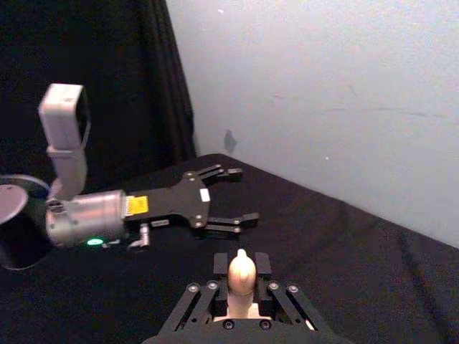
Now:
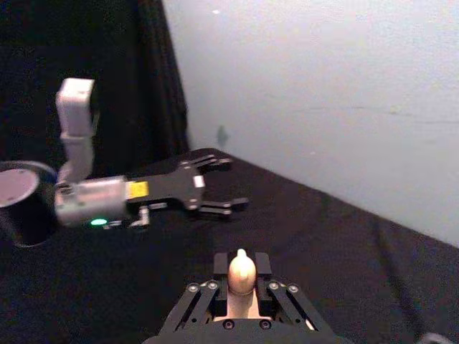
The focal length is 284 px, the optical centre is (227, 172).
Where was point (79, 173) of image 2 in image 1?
[70, 189]
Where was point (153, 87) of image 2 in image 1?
[158, 90]
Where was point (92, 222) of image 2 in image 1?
[88, 242]
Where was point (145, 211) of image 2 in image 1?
[145, 229]
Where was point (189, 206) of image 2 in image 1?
[194, 224]
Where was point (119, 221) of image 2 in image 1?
[118, 241]
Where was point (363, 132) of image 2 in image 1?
[387, 135]
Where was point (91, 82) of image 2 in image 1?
[79, 87]
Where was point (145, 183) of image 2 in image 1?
[145, 198]
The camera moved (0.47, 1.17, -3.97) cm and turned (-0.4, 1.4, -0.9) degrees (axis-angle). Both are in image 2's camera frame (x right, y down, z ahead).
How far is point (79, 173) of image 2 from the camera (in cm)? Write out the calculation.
Same point in image 1: (70, 189)
Lens distortion: small
With the camera's turn undone = (70, 189) rotated by (0.4, -1.4, 0.9) degrees = (61, 185)
Shift in x = 61 − 79 = -18 px
Pixels from centre = 61 − 227 = -166 px
Depth = (focal length × move right − pixels from centre × move ahead) / shift = (284 × 0.47 − (-166) × (-3.97)) / (-18) = (133.48 − 659.02) / (-18) = -525.54 / (-18) = 29.2 cm
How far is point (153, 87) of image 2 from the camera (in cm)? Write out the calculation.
Same point in image 1: (158, 90)
Lens distortion: small
With the camera's turn undone = (158, 90) rotated by (0.4, -1.4, 0.9) degrees = (152, 86)
Shift in x = 152 − 153 = -1 px, too small to triangulate
Depth ≈ 93.2 cm
